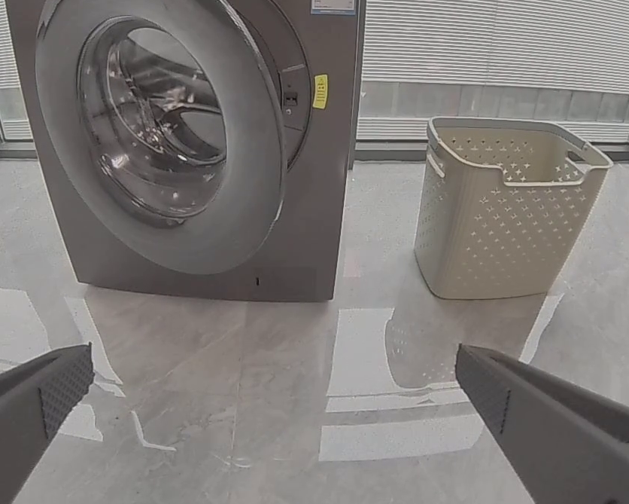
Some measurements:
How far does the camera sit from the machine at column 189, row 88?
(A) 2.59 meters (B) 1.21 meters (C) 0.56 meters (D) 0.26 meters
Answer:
C
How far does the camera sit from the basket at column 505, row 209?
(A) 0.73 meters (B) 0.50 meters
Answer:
A
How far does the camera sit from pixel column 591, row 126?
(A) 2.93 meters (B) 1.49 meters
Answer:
B
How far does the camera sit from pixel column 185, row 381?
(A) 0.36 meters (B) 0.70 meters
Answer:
B
